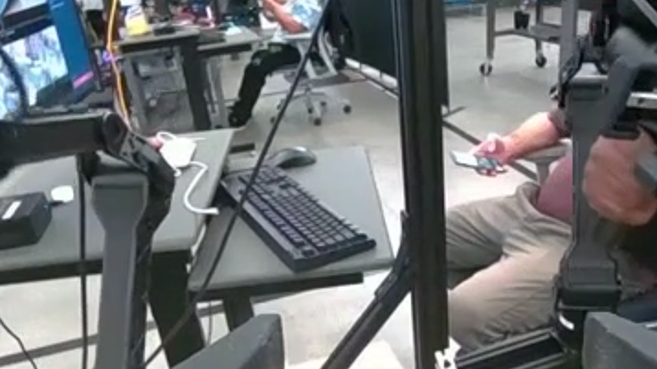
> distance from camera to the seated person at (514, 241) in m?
1.53
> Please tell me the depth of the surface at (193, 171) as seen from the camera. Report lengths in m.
1.27
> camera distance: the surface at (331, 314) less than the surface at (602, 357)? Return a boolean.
False
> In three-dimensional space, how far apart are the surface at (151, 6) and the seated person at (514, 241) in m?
2.84
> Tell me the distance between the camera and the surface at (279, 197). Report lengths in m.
1.23
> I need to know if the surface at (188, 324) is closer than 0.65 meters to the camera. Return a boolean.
False
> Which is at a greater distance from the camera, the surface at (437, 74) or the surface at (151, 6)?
surface at (151, 6)
